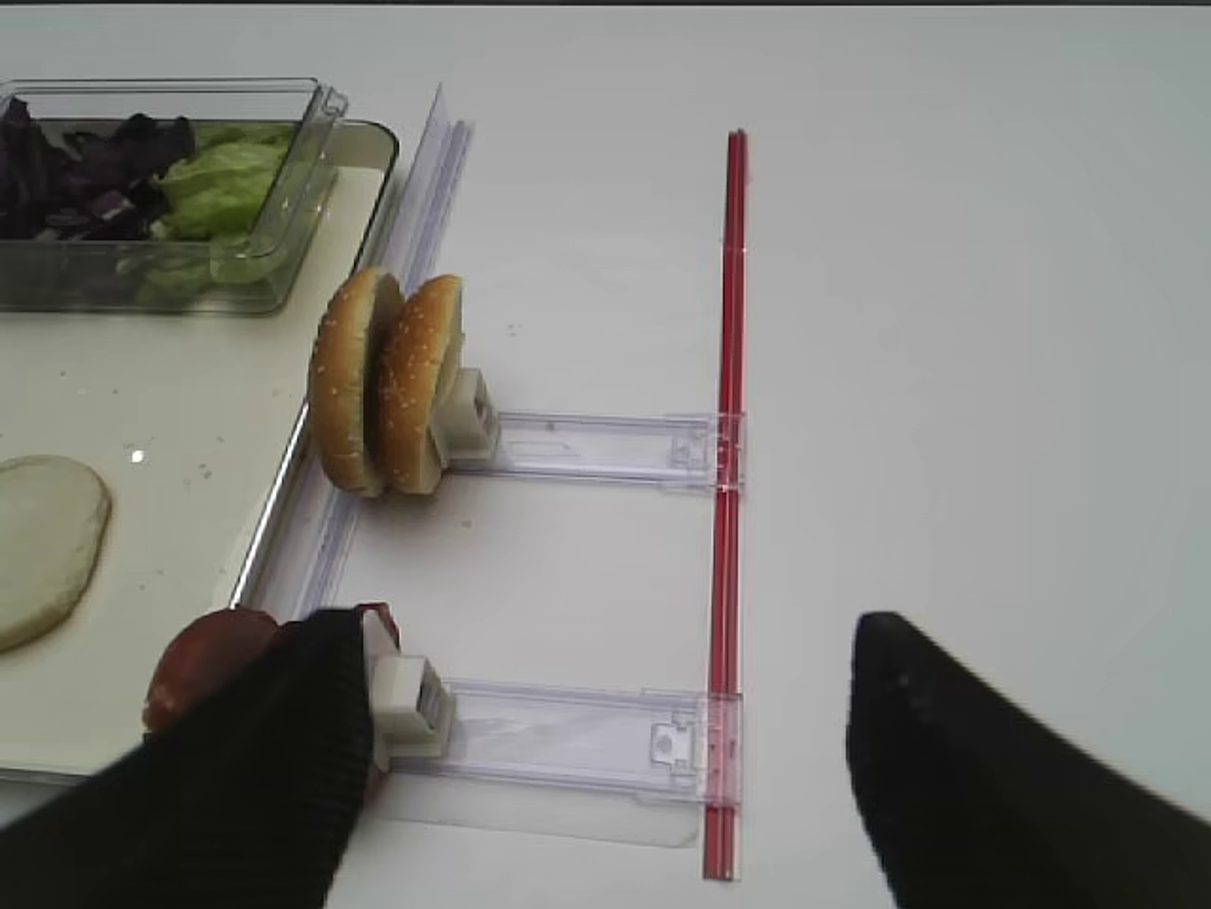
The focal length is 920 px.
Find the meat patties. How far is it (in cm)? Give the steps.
Position in the image: (209, 663)
Endpoints: (144, 706), (259, 610)
Apparent span = √((259 - 144)² + (706 - 610)²) = 150 px
Actual span ≈ 4.6 cm
Depth = focal length · actual span / apparent span = 920 · 4.6 / 150 = 28.2 cm
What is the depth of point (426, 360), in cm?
34.1
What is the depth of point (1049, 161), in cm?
51.0
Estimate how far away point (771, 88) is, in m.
0.564
